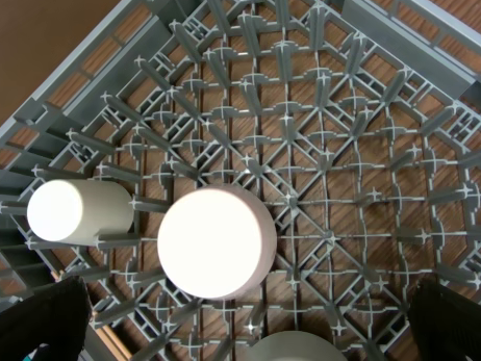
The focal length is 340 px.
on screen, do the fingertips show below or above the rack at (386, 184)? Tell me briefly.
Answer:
The fingertips appear below the rack at (386, 184) in the shot.
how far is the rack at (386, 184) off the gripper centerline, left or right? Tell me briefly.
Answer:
Probably 149 millimetres to the right.
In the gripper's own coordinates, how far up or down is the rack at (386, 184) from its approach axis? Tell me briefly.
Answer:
Move the gripper 93 millimetres down.
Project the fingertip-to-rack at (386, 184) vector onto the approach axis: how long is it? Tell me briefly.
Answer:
Roughly 257 millimetres ahead of the tips.
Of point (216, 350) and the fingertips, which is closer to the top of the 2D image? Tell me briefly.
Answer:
The fingertips are closer to the top edge than point (216, 350).
